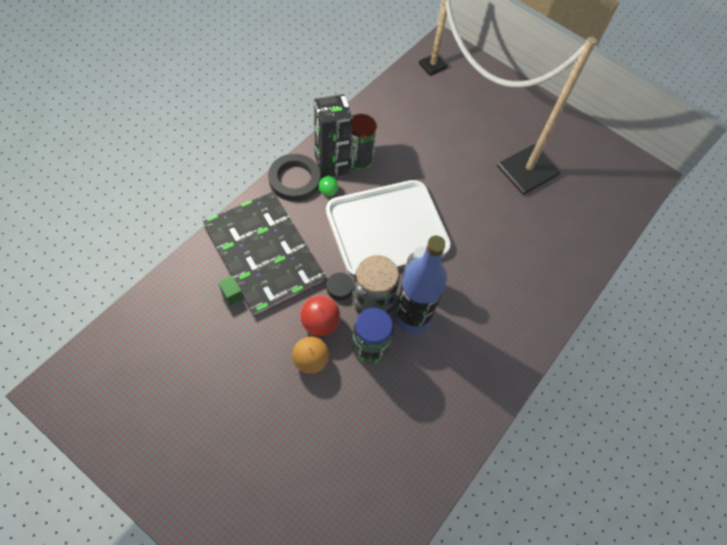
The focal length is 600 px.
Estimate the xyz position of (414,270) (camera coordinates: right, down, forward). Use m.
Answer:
(0.087, -0.003, 1.042)

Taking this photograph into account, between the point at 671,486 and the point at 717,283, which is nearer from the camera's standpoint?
the point at 671,486

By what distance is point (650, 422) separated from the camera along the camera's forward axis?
6.056ft

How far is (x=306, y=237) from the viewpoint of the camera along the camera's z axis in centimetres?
130.5

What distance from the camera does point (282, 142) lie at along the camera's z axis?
2259 mm

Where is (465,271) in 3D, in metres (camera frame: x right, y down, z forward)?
(0.218, -0.001, 1.290)

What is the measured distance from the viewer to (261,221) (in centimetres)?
129.4

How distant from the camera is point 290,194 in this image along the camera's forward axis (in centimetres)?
132.5

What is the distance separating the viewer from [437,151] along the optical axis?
1.436 metres

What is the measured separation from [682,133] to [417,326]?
79.5 cm

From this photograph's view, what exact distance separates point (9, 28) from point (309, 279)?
1994 millimetres

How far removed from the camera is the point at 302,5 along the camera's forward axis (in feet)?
8.546

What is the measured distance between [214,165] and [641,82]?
1.439m

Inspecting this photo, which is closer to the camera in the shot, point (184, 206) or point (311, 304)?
point (311, 304)

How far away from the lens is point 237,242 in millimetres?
1268

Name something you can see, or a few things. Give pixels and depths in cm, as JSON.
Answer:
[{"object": "box", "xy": [333, 135], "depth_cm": 125.5}, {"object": "book", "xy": [264, 252], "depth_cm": 126.1}, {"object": "jar", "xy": [375, 284], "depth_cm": 111.8}, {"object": "can", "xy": [362, 141], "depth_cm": 130.3}]

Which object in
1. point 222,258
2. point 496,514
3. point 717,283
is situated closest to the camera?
point 222,258

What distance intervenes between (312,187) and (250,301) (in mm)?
298
